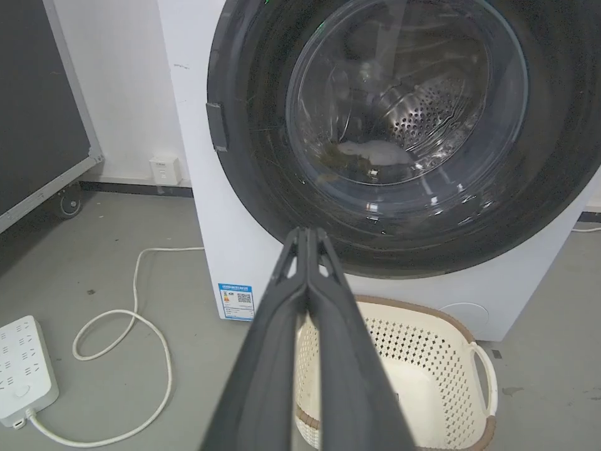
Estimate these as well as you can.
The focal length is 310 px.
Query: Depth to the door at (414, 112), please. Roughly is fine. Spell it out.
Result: Forty-three centimetres
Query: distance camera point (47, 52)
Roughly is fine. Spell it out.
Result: Eighty-nine centimetres
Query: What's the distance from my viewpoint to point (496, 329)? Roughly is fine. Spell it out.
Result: Sixty-one centimetres
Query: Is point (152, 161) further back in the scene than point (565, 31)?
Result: Yes
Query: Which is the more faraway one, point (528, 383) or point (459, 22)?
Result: Point (528, 383)
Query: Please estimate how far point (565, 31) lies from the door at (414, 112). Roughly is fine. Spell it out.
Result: Eighteen centimetres
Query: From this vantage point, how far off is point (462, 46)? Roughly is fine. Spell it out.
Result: Thirty-eight centimetres
